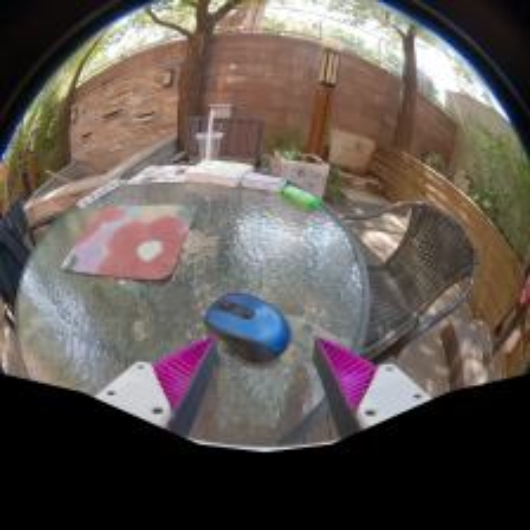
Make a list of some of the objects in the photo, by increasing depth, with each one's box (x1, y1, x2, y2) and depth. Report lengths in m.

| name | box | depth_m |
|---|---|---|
| blue computer mouse | [203, 293, 291, 364] | 0.191 |
| floral mouse pad | [62, 203, 196, 279] | 0.305 |
| green bottle | [282, 185, 319, 208] | 0.455 |
| white book | [241, 173, 284, 192] | 0.481 |
| white book | [185, 161, 253, 187] | 0.485 |
| clear plastic cup | [196, 132, 222, 161] | 0.522 |
| white book | [128, 166, 185, 185] | 0.541 |
| black wicker chair | [343, 201, 478, 364] | 0.637 |
| brown wooden bench | [185, 116, 265, 168] | 1.073 |
| white planter box | [272, 151, 329, 199] | 1.611 |

